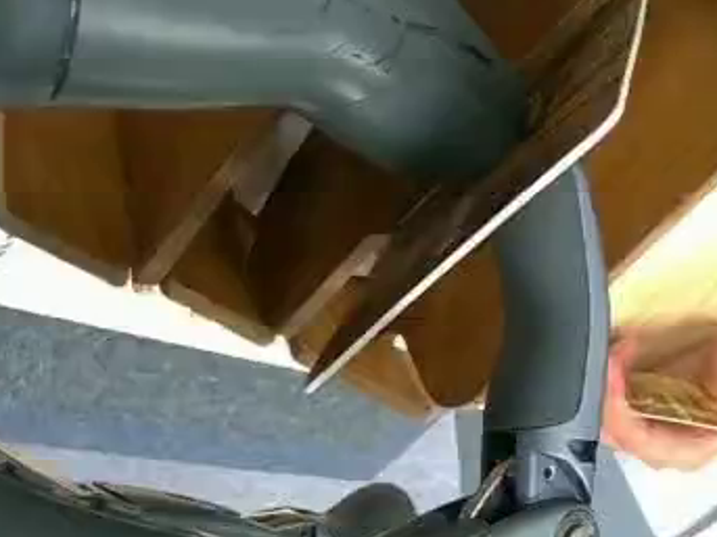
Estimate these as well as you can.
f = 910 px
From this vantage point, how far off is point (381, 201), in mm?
roughly 145 mm
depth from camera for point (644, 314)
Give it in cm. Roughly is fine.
roughly 40 cm
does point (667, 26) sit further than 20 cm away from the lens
no
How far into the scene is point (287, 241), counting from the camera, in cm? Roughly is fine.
roughly 16 cm
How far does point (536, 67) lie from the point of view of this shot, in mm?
roughly 122 mm
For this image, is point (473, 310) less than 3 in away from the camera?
no
